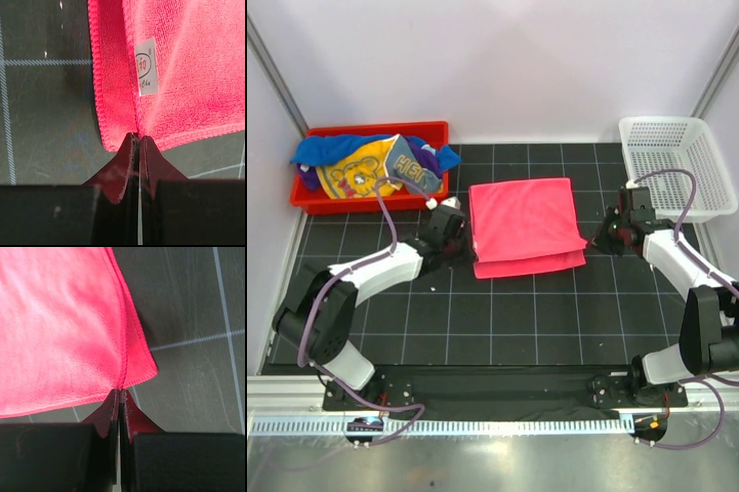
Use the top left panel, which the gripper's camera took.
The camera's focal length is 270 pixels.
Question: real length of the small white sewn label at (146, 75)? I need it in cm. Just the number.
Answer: 3.5

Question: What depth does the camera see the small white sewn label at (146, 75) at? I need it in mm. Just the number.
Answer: 172

